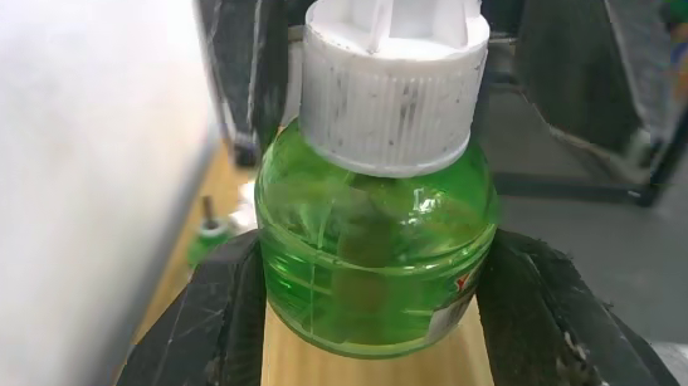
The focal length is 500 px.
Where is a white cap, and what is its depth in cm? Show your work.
Position in the image: (396, 33)
Edges: (305, 34), (487, 41)
Apparent span = sqrt((487 - 305)**2 + (41 - 34)**2) = 182 px
Physical span ~ 2.3 cm
Distance from the camera = focal length * physical span / apparent span = 500 * 2.3 / 182 = 6.3 cm
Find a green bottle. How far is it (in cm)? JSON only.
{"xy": [376, 206], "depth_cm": 7.2}
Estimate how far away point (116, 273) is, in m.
0.373
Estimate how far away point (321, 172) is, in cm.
7.3
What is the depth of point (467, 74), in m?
0.065
